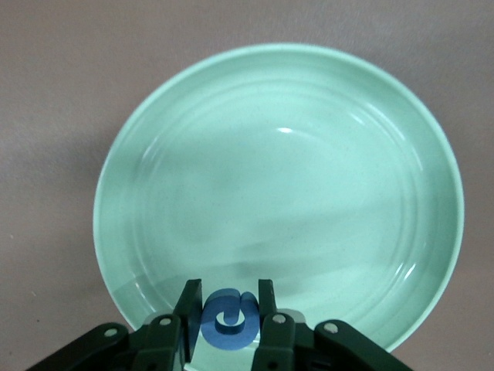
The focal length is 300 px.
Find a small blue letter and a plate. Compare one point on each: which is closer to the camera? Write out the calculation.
Small blue letter: at (230, 318), depth ≈ 14.6 cm
Plate: at (309, 154), depth ≈ 17.1 cm
Depths: 14.6 < 17.1
Closer to the camera: small blue letter
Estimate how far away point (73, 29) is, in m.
0.16
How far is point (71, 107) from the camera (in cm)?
16.9
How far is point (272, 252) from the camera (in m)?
0.19
